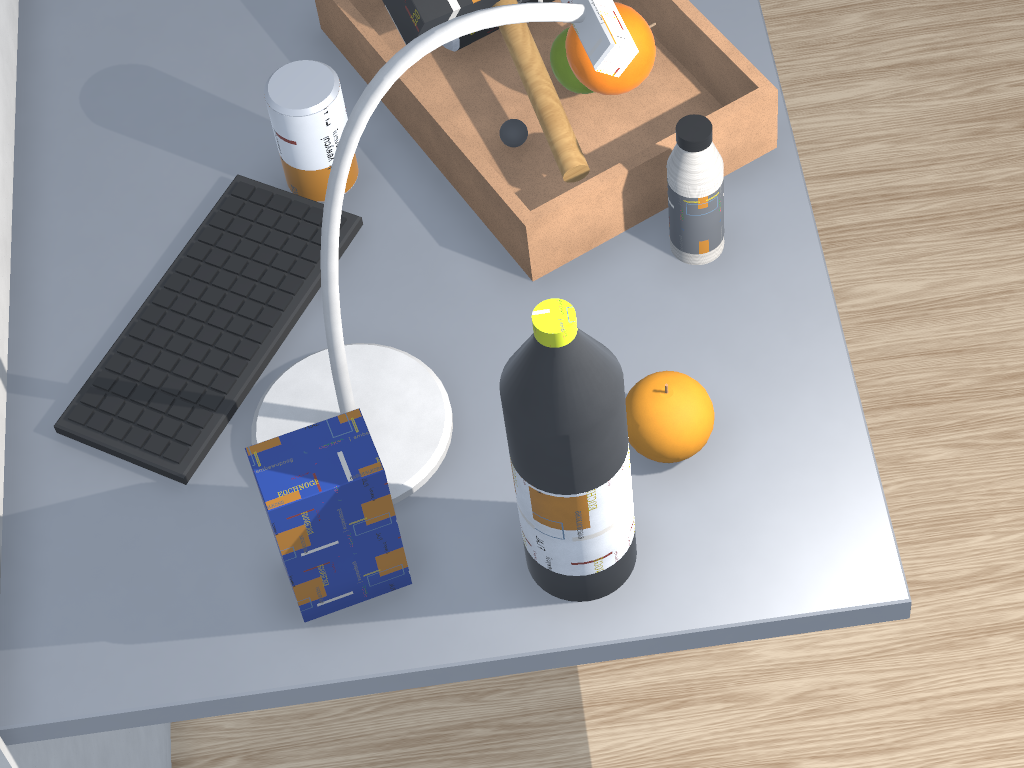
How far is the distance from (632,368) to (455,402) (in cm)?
15.1

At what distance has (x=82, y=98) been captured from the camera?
2.06m

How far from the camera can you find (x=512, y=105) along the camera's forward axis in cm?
200.1

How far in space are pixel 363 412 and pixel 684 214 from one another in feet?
1.04

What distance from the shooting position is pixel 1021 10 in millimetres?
2922

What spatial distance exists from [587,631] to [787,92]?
136.0cm

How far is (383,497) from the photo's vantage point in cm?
161.0

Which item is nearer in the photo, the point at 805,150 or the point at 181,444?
the point at 181,444

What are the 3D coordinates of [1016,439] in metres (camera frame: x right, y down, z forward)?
(0.587, 0.065, 2.528)

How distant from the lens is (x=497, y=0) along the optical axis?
1.95 meters

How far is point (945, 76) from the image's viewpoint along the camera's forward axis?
9.398 feet

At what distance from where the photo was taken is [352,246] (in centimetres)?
192.3

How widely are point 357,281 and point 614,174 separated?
9.64 inches

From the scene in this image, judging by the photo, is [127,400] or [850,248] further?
[850,248]

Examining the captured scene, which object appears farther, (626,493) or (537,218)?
(537,218)

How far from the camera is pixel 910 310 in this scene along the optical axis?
264.8 cm

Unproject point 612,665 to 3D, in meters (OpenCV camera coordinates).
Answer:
(0.111, 0.311, 2.402)

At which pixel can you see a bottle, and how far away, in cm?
(570, 457), 153.0 cm
